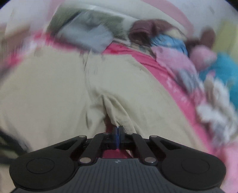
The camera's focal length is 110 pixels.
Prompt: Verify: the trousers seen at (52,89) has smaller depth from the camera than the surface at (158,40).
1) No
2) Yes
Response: 2)

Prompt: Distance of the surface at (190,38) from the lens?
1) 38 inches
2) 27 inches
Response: 2)

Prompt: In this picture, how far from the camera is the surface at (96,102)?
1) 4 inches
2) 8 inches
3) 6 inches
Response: 2)

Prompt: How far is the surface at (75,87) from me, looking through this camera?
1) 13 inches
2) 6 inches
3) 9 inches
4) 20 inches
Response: 3)

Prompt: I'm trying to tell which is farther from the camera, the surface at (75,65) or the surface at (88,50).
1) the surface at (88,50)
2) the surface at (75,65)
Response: 1)

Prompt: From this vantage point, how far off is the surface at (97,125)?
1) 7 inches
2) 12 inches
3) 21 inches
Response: 1)

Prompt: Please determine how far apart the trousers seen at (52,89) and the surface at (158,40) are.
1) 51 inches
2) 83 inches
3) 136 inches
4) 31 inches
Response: 4)

